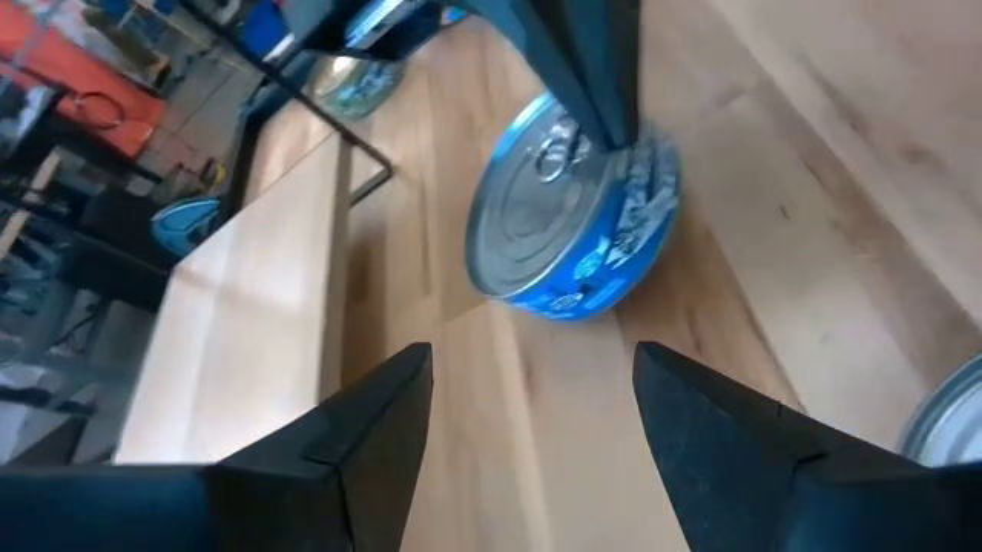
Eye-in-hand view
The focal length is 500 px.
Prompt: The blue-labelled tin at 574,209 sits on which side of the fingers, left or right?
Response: right

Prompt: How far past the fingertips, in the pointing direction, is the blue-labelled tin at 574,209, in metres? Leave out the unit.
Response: 0.061

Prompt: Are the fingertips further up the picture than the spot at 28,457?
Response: yes

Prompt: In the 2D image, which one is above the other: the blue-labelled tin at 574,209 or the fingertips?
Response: the blue-labelled tin at 574,209

